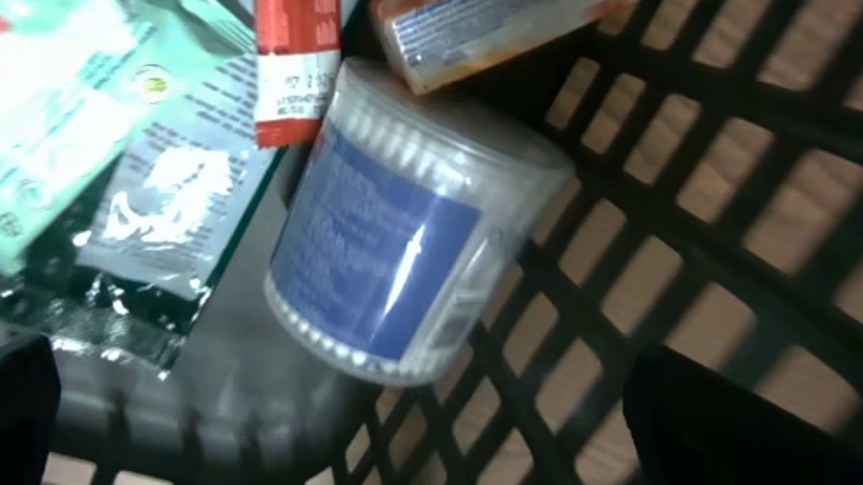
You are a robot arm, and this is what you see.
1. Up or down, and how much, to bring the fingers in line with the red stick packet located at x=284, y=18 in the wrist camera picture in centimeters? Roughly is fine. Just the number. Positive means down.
-4
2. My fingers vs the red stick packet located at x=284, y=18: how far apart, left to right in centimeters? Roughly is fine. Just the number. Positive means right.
-2
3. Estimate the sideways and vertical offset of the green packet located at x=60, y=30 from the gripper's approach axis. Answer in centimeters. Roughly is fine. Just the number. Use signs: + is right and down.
-9, -4
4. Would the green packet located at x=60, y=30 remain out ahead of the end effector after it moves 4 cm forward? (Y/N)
Y
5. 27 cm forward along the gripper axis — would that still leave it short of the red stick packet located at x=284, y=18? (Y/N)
N
